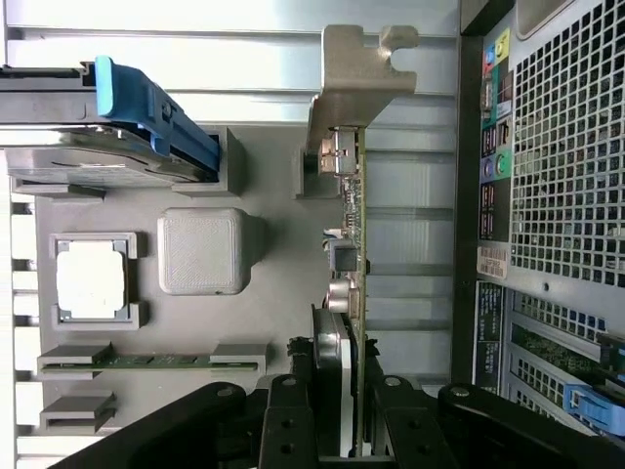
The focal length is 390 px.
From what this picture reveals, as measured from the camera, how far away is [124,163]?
6.18 inches

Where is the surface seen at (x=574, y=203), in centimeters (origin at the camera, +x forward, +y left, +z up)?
(16.4, -11.3, 1.5)

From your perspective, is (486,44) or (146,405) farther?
(146,405)

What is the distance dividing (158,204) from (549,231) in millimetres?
234

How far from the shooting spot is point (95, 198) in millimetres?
256

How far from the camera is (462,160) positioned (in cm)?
25.2

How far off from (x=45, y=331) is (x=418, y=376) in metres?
0.265

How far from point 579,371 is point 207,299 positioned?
218mm

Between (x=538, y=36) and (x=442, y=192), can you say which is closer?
(x=538, y=36)

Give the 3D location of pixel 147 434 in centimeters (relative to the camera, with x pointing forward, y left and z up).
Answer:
(8.2, 3.5, -4.2)

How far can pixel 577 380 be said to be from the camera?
0.179 metres

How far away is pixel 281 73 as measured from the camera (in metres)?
0.265

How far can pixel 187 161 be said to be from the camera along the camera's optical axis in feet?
0.598

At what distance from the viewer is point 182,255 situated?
124mm

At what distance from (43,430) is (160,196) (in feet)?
0.554

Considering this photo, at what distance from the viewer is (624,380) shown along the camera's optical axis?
0.135m

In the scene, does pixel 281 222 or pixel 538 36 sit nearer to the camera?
pixel 538 36
